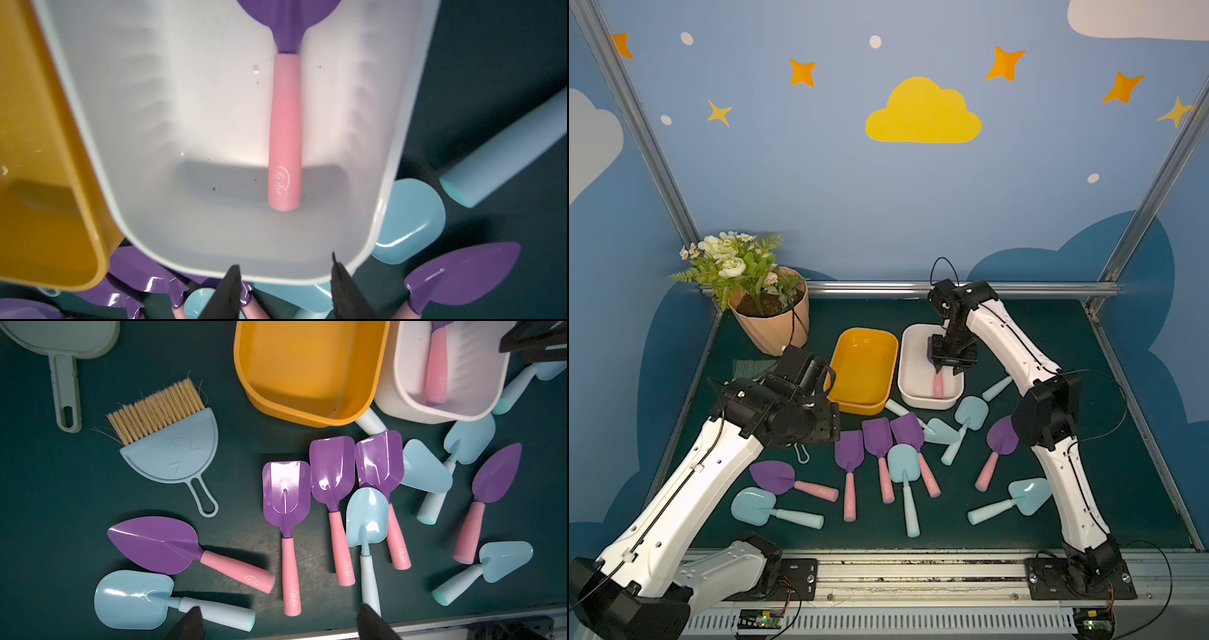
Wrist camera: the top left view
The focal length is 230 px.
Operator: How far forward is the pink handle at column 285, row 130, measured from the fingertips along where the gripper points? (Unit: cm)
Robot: approximately 8.0 cm
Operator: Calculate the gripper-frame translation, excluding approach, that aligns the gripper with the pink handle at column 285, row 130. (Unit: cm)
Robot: 0.1 cm right, then 3.3 cm up
